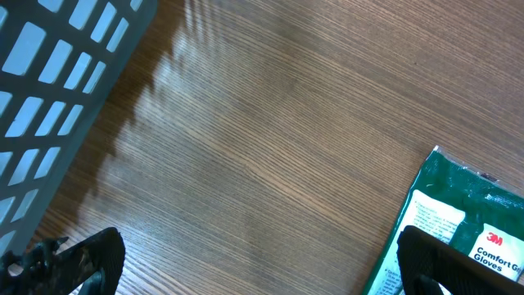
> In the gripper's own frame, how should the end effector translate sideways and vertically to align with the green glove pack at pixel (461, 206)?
18.8 cm right, 8.6 cm down
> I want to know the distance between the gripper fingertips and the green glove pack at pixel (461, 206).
24.4 cm
